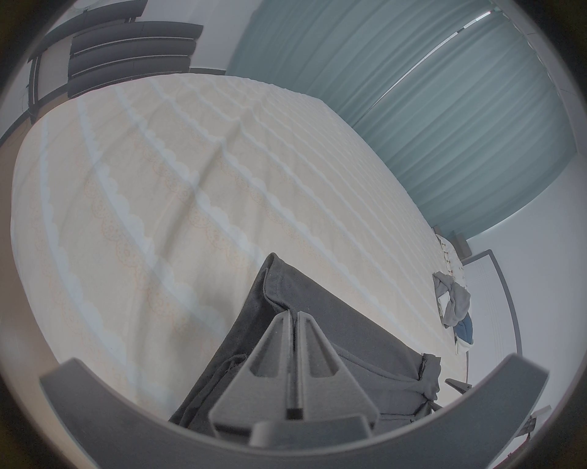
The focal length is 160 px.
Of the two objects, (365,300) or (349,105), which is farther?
(349,105)

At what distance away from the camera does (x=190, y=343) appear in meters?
0.096

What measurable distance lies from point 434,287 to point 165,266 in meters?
0.809

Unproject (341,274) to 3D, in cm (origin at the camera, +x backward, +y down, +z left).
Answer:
(-22.3, 5.7, -7.2)

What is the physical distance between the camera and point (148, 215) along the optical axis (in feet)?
0.378

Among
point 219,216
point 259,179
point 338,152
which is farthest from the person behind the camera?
point 338,152

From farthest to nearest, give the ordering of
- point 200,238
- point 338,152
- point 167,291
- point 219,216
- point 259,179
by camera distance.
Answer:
point 338,152 → point 259,179 → point 219,216 → point 200,238 → point 167,291

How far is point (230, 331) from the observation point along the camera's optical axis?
0.116 meters

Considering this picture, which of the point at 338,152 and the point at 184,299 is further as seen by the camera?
the point at 338,152

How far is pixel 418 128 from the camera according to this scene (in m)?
0.931

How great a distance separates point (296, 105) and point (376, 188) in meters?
0.445

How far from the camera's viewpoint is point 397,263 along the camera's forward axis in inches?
13.85

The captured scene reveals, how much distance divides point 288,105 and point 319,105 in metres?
0.517

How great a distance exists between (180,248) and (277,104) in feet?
1.695

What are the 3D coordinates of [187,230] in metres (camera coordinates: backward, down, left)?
(-0.133, -0.004, 0.098)

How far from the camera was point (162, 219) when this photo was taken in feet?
0.399

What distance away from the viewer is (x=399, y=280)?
1.053 ft

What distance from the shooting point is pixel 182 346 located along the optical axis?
91 mm

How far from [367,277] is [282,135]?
1.098 feet

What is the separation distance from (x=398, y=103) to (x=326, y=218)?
1.447 m

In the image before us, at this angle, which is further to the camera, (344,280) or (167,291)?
(344,280)

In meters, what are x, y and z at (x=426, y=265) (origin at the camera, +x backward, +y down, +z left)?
(-0.526, 0.125, -0.553)

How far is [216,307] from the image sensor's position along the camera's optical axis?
4.74 inches
